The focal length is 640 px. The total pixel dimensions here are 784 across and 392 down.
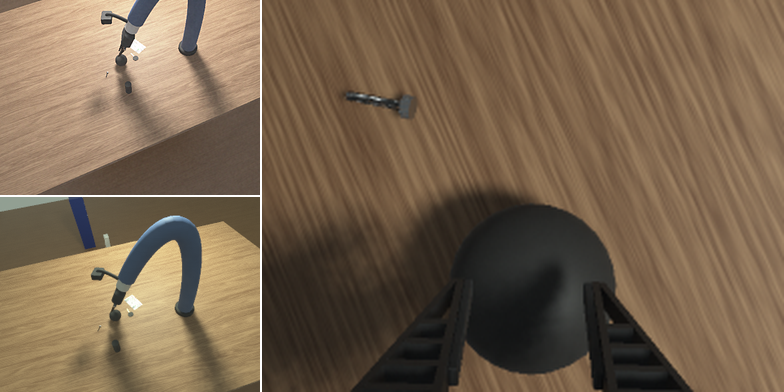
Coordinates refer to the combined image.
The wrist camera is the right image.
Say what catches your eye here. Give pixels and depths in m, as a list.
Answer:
- ball (532,286): 0.193 m
- bolt (401,105): 0.246 m

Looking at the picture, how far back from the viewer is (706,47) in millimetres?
235

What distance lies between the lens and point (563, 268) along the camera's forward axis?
0.643 ft

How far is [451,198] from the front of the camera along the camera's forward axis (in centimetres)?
25.4

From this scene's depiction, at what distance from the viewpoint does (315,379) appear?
0.875 ft

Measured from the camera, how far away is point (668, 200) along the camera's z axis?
0.788ft

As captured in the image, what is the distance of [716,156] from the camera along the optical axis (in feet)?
0.776
